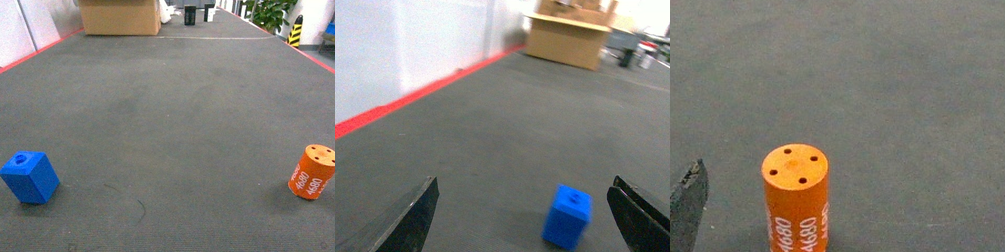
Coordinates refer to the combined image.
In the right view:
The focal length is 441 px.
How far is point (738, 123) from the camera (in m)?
0.476
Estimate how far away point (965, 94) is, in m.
0.538
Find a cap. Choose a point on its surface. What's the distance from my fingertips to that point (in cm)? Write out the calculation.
Where the fingertips would meet: pixel (873, 172), depth: about 10.1 cm
Cap: pixel (795, 204), depth: about 29.0 cm
Ahead = object depth - fingertip depth = 29.0 - 10.1 = 18.9 cm
Right of the fingertips: about -3.5 cm
Down from the fingertips: about 6.4 cm
Total distance = sqrt(ahead^2 + right^2 + down^2) = sqrt(18.9^2 + (-3.5)^2 + 6.4^2) = 20.3 cm
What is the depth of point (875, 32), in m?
0.693
